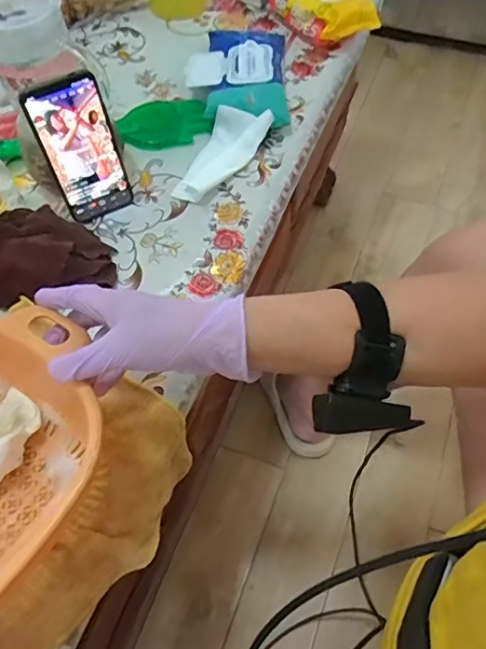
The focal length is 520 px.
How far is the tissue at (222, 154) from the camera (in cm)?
63.6
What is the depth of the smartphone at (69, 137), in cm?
55.0
